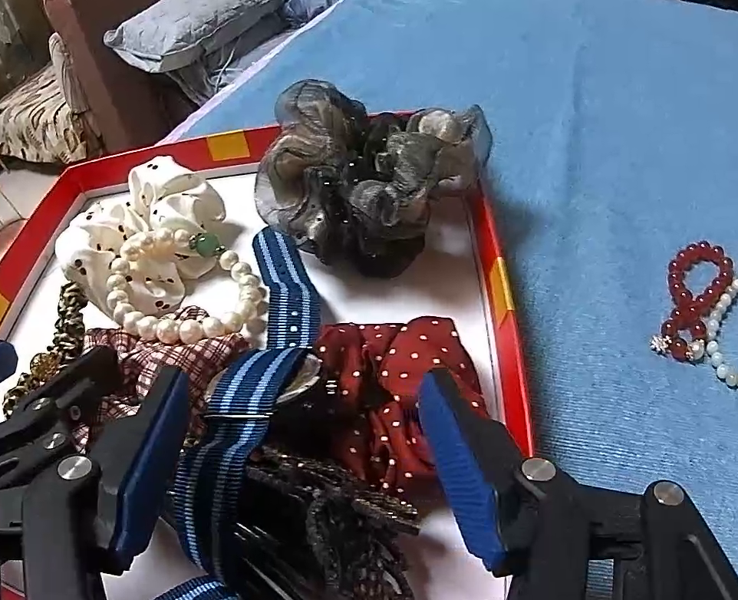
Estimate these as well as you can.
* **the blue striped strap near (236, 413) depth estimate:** 126 mm
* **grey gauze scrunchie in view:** YES
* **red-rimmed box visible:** YES
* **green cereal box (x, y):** Can't see any green cereal box
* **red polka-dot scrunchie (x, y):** (390, 367)
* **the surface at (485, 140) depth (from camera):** 197 mm
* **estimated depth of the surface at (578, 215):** 216 mm
